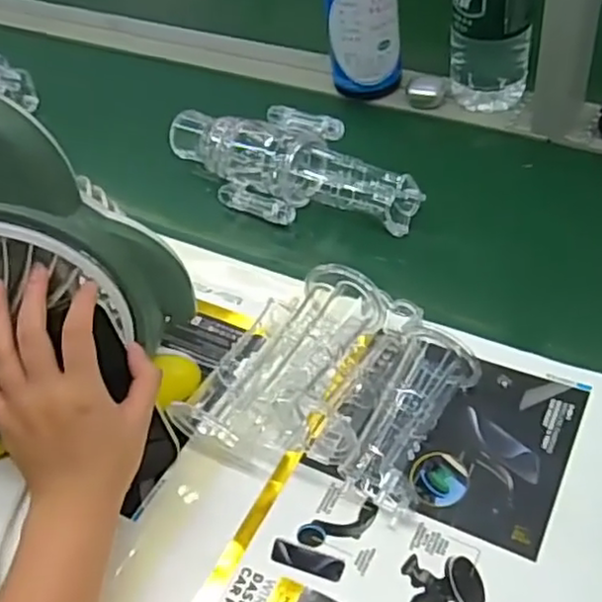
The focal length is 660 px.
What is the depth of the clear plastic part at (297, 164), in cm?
71.4
